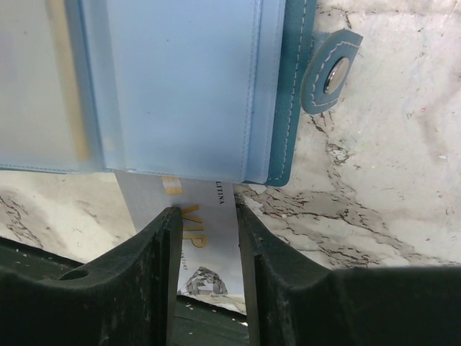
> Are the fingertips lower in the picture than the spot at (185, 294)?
No.
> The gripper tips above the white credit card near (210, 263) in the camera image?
Yes.
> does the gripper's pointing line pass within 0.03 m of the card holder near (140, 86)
No.
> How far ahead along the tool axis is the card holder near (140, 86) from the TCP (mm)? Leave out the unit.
18
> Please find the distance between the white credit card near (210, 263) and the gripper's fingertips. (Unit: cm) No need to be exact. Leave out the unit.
3
